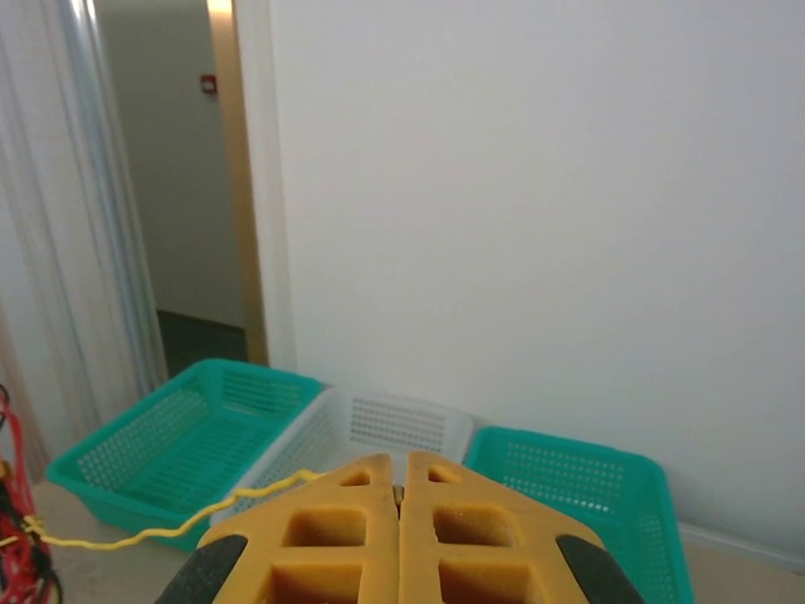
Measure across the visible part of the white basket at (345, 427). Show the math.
True size: about 29.4 cm
Edges: (277, 439), (472, 431)
Size in pixels = sqrt((472 - 277)^2 + (439 - 431)^2) = 195 px
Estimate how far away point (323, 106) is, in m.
0.787
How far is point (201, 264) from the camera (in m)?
2.816
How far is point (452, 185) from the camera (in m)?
0.746
